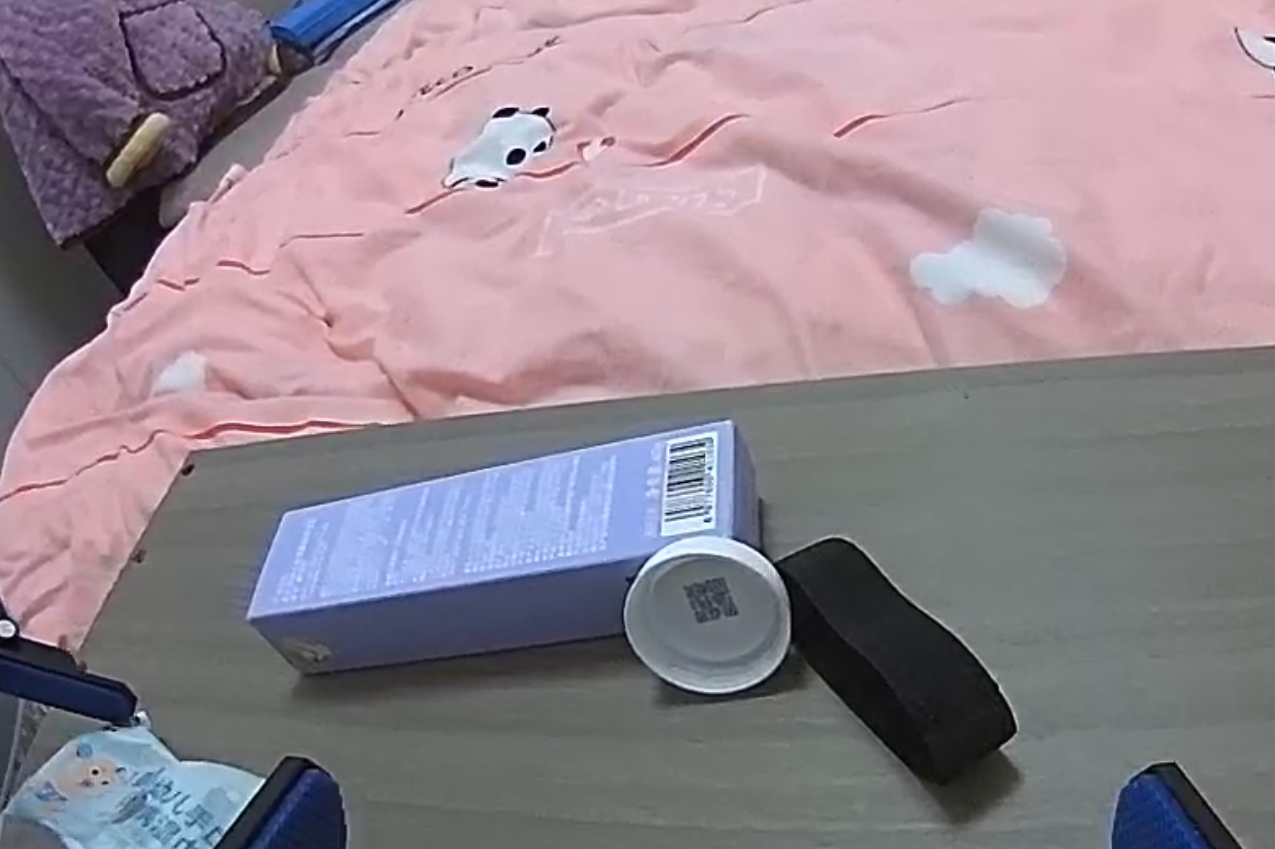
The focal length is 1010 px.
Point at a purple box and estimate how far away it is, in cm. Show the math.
Pixel: (503, 546)
Edges: (485, 469), (521, 650)
Span in pixels = sqrt((521 - 485)^2 + (650 - 469)^2) = 185 px
Physical span ≈ 5.2 cm
Depth = focal length * physical span / span in pixels = 1010 * 5.2 / 185 = 28.4 cm
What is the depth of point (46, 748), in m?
0.305
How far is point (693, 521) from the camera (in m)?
0.248
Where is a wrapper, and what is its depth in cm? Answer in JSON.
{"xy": [128, 815], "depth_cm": 23.1}
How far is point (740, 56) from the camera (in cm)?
67.2
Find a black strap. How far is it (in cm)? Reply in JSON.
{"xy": [903, 660], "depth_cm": 21.0}
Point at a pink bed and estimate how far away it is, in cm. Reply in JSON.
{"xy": [1058, 137], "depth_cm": 48.8}
